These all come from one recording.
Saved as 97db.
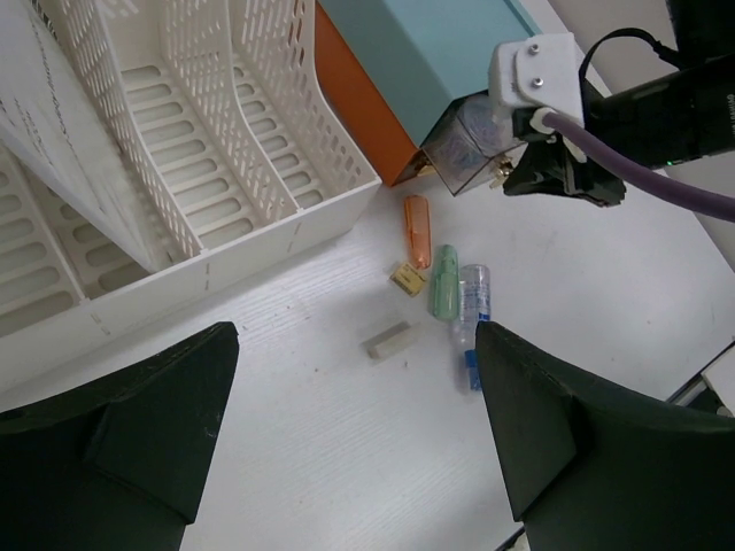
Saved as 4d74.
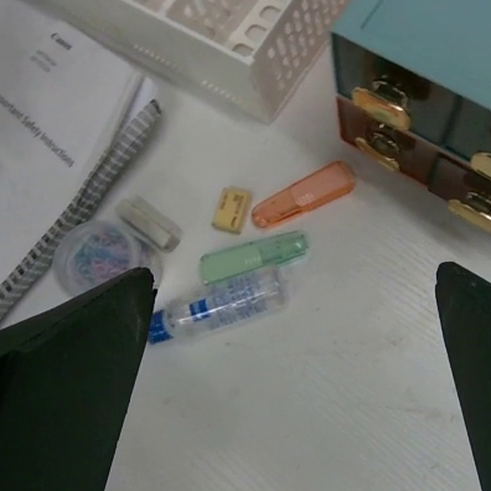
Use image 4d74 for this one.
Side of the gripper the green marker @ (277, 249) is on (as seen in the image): left
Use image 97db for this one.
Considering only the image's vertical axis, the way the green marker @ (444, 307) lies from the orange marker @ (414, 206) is down.
